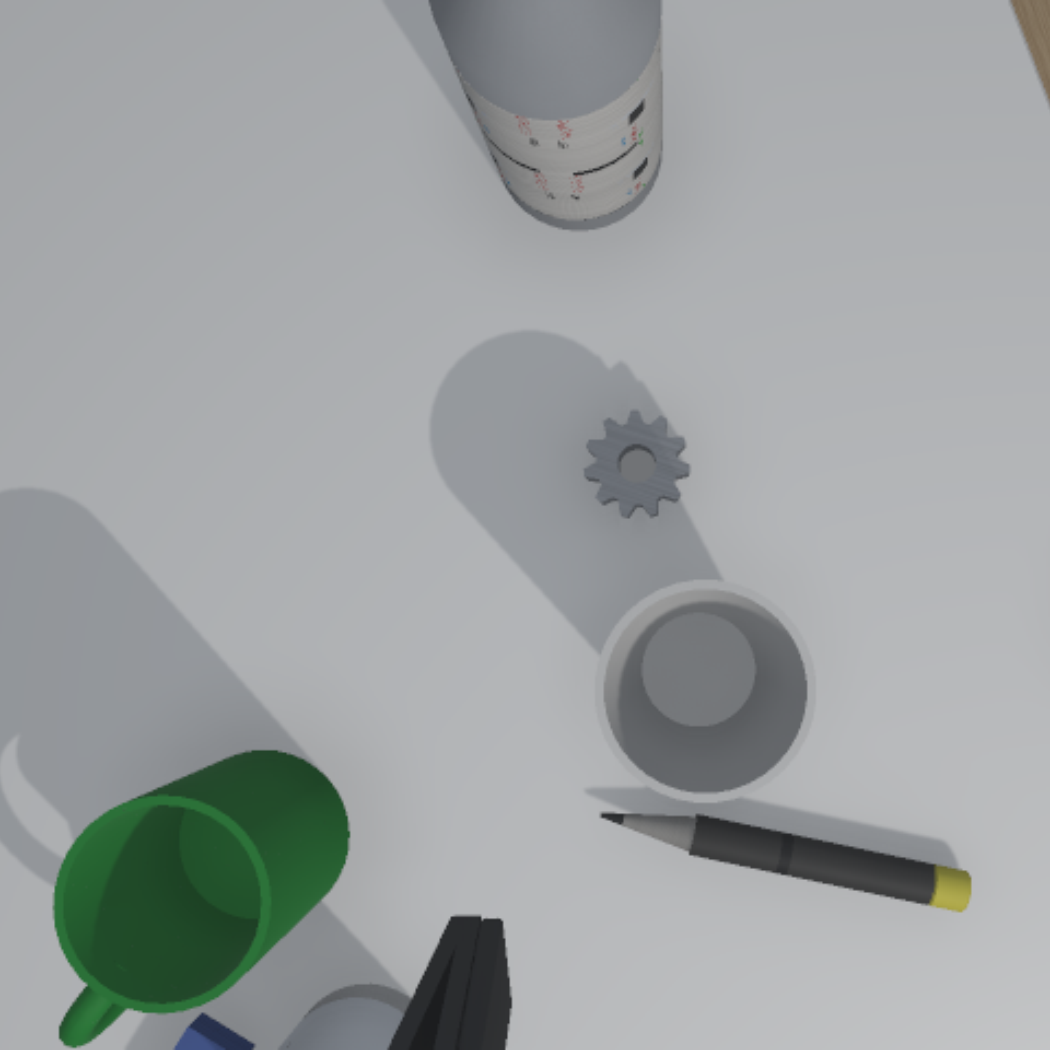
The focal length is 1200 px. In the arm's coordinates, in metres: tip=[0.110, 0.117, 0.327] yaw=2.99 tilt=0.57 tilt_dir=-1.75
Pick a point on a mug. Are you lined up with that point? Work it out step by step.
Mug: at (193, 884)
Where the gripper would land: (695, 653)
Gap right in the picture ~ -0.190 m
Gap up in the picture ~ -0.086 m
Picture right, in the arm's axes = (cos(yaw), sin(yaw)) = (cos(2.99), sin(2.99)) = (-0.989, 0.151)
Picture up, in the arm's axes = (-sin(yaw), cos(yaw)) = (-0.151, -0.989)
Move = gap right * picture right + gap up * picture up = -0.190 * (-0.989, 0.151) + (-0.086) * (-0.151, -0.989) = (0.201, 0.056) m
Goal = tip + move = (0.110, 0.117) + (0.201, 0.056) = (0.311, 0.173) m
Length of the move = sqrt(0.201**2 + 0.056**2) = 0.209 m
Lined up (within 0.02 m)? 0.209 >= 0.02, so no
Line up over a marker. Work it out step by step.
Marker: at (806, 858)
Where the gripper would land: (695, 653)
Gap right in the picture ~ 0.041 m
Gap up in the picture ~ -0.076 m
Picture right, in the arm's axes = (cos(yaw), sin(yaw)) = (cos(2.99), sin(2.99)) = (-0.989, 0.151)
Picture up, in the arm's axes = (-sin(yaw), cos(yaw)) = (-0.151, -0.989)
Move = gap right * picture right + gap up * picture up = 0.041 * (-0.989, 0.151) + (-0.076) * (-0.151, -0.989) = (-0.029, 0.081) m
Goal = tip + move = (0.110, 0.117) + (-0.029, 0.081) = (0.081, 0.198) m
Length of the move = sqrt((-0.029)**2 + 0.081**2) = 0.086 m
Lined up to begin with (within 0.02 m)? 0.086 >= 0.02, so no
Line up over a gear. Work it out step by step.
Gear: at (628, 442)
Where the gripper would land: (695, 653)
Gap right in the picture ~ -0.024 m
Gap up in the picture ~ 0.079 m
Picture right, in the arm's axes = (cos(yaw), sin(yaw)) = (cos(2.99), sin(2.99)) = (-0.989, 0.151)
Picture up, in the arm's axes = (-sin(yaw), cos(yaw)) = (-0.151, -0.989)
Move = gap right * picture right + gap up * picture up = -0.024 * (-0.989, 0.151) + 0.079 * (-0.151, -0.989) = (0.012, -0.082) m
Goal = tip + move = (0.110, 0.117) + (0.012, -0.082) = (0.122, 0.035) m
Length of the move = sqrt(0.012**2 + (-0.082)**2) = 0.083 m
Lined up to begin with (within 0.02 m)? 0.083 >= 0.02, so no
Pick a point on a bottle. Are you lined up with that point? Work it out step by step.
Bottle: at (563, 99)
Where the gripper would land: (695, 653)
Gap right in the picture ~ -0.039 m
Gap up in the picture ~ 0.165 m
Picture right, in the arm's axes = (cos(yaw), sin(yaw)) = (cos(2.99), sin(2.99)) = (-0.989, 0.151)
Picture up, in the arm's axes = (-sin(yaw), cos(yaw)) = (-0.151, -0.989)
Move = gap right * picture right + gap up * picture up = -0.039 * (-0.989, 0.151) + 0.165 * (-0.151, -0.989) = (0.014, -0.169) m
Goal = tip + move = (0.110, 0.117) + (0.014, -0.169) = (0.124, -0.052) m
Length of the move = sqrt(0.014**2 + (-0.169)**2) = 0.170 m
Lined up (within 0.02 m)? 0.170 >= 0.02, so no
